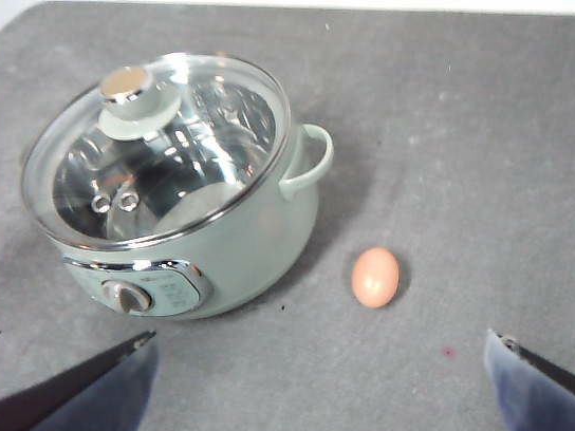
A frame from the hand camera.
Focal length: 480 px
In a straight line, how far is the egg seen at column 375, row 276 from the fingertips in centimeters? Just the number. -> 28.8
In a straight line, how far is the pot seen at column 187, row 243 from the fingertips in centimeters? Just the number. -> 25.4
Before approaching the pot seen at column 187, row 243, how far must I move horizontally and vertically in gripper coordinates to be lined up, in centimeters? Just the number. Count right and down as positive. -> (-11.0, 5.2)
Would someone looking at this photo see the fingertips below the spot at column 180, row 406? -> no
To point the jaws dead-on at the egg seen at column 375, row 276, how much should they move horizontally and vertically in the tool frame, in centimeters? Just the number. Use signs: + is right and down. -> (3.8, 9.9)
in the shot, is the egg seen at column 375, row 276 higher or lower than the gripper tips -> higher
